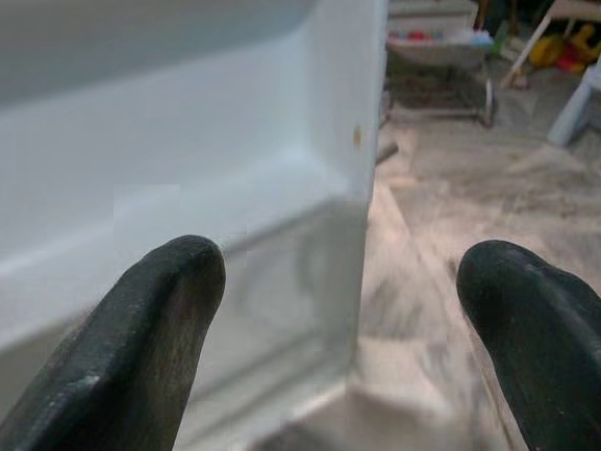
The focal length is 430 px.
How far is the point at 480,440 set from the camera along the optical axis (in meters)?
0.795

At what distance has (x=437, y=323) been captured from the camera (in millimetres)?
965

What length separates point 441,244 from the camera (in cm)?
114.6

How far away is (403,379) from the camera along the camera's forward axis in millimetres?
878

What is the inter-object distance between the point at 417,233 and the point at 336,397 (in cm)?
51.9

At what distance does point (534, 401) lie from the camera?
0.072 m

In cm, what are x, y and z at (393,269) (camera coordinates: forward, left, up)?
(108.5, -23.9, -11.3)

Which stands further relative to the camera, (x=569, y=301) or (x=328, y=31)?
(x=328, y=31)

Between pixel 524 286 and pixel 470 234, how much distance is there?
1176mm

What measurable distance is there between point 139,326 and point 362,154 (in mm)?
318

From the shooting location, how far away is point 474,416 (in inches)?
32.39

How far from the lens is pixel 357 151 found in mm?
367

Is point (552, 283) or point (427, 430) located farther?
point (427, 430)

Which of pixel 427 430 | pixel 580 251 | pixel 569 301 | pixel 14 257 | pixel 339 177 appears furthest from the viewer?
pixel 580 251

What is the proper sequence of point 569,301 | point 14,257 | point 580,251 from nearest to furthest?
point 569,301, point 14,257, point 580,251

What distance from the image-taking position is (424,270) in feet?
3.538

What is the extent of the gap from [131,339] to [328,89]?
1.092 feet

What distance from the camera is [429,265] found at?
1.093 metres

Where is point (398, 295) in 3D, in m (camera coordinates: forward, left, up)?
(1.027, -0.239, -0.171)

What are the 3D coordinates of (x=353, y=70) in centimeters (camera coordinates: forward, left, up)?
(33.0, -4.1, 12.0)

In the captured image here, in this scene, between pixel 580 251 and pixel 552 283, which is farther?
pixel 580 251

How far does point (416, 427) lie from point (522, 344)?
853 mm

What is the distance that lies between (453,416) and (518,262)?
0.874m
